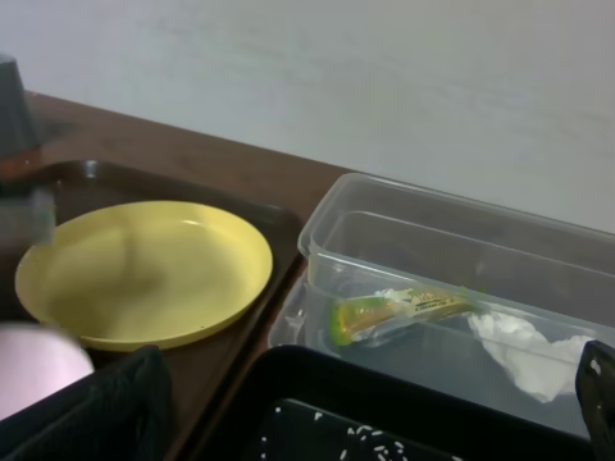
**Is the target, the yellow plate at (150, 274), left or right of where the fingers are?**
left

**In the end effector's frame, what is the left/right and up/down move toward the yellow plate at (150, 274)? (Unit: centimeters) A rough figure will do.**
18 to the left, then 11 down

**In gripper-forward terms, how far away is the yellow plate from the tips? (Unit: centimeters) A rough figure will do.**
22

